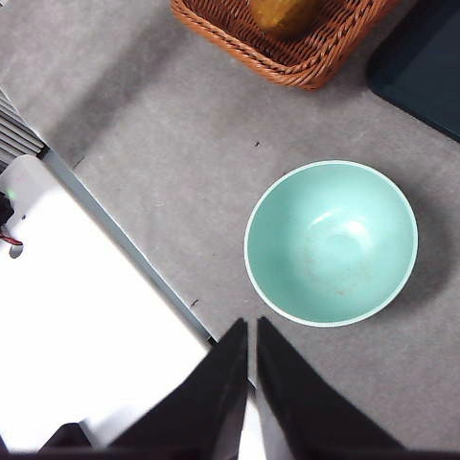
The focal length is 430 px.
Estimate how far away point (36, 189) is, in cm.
49.0
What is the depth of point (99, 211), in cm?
45.4
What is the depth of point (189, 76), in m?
0.464
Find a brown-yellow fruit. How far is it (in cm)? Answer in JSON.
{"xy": [284, 19], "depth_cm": 39.0}
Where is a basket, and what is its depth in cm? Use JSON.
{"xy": [345, 29], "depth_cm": 33.5}
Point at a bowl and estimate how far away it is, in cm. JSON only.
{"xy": [331, 235], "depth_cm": 34.8}
